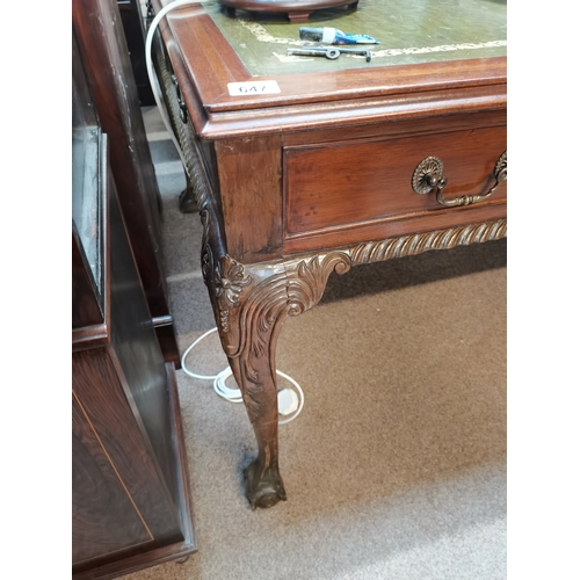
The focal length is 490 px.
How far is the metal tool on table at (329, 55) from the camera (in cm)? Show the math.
Endpoints: (287, 50), (371, 55)
Actual size ≈ 9.6 cm
Apparent size = √((371 − 287)² + (55 − 50)²) = 84 px
Depth = focal length × actual size ÷ apparent size = 490 × 9.6 ÷ 84 = 56.0 cm
